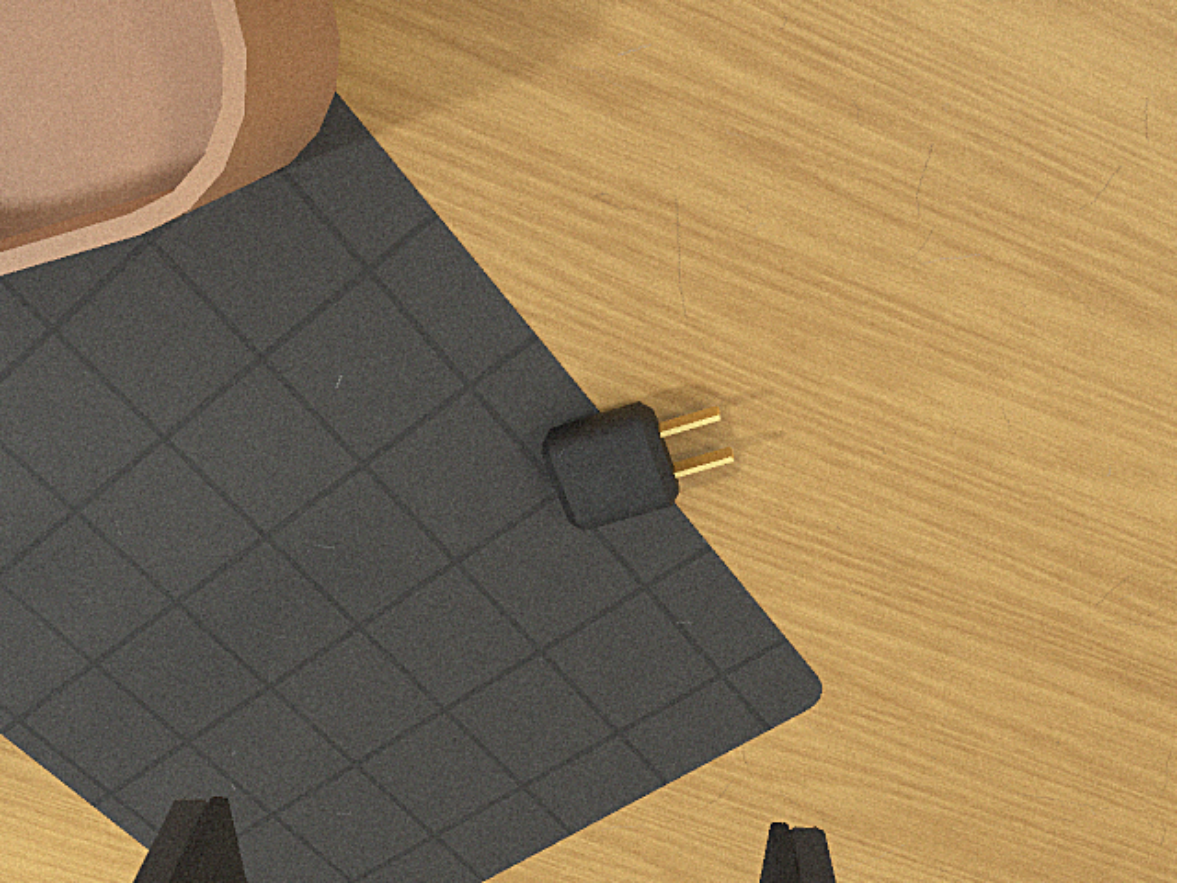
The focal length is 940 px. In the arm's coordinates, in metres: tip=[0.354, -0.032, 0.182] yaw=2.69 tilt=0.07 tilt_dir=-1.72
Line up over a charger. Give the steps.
Charger: pixel (622, 462)
Spot straight below the gripper: (574, 398)
Error right in the picture ≈ 0.014 m
Error up in the picture ≈ -0.011 m
Picture right, in the arm's axes = (cos(yaw), sin(yaw)) = (cos(2.69), sin(2.69)) = (-0.900, 0.436)
Picture up, in the arm's axes = (-sin(yaw), cos(yaw)) = (-0.436, -0.900)
Move = error right × picture right + error up × picture up = 0.014 × (-0.900, 0.436) + (-0.011) × (-0.436, -0.900) = (-0.008, 0.016) m
New position = tip + move = (0.354, -0.032) + (-0.008, 0.016) = (0.346, -0.016) m
Distance to move = √((-0.008)² + 0.016²) = 0.018 m
Lined up before the move (within 0.02 m)? 0.018 < 0.02, so yes
